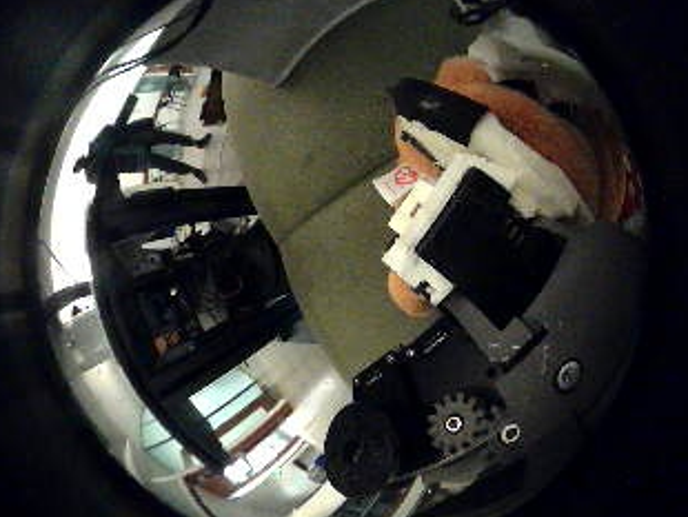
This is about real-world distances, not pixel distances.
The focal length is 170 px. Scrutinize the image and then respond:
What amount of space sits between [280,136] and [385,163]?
0.133 metres

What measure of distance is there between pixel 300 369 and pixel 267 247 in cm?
129.0

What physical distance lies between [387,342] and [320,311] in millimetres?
90

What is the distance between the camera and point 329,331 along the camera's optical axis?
209mm

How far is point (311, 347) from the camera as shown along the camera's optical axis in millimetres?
1038

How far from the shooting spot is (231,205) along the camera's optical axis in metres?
0.267

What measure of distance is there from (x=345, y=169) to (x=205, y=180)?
2188mm

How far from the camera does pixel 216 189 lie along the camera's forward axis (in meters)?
0.240

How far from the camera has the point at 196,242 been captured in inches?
15.40

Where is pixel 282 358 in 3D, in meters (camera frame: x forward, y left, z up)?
(1.348, 0.560, -0.927)

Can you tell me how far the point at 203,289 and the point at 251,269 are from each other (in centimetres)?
21.5

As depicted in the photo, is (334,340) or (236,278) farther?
(236,278)

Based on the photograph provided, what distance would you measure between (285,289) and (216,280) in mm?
275

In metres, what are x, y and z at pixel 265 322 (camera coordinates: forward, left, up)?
(0.247, 0.129, -0.106)

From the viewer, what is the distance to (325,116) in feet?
0.413

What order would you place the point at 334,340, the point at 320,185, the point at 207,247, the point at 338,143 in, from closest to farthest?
1. the point at 338,143
2. the point at 320,185
3. the point at 334,340
4. the point at 207,247

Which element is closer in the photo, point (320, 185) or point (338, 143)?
point (338, 143)

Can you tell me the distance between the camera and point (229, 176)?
1.109m

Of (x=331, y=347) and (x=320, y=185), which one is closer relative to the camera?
(x=320, y=185)

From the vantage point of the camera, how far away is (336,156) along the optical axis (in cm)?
13.5

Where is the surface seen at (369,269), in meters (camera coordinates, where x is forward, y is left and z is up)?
(0.152, -0.023, -0.010)

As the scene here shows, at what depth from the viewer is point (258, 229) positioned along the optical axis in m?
0.405

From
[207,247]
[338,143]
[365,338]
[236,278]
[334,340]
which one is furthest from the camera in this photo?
[236,278]
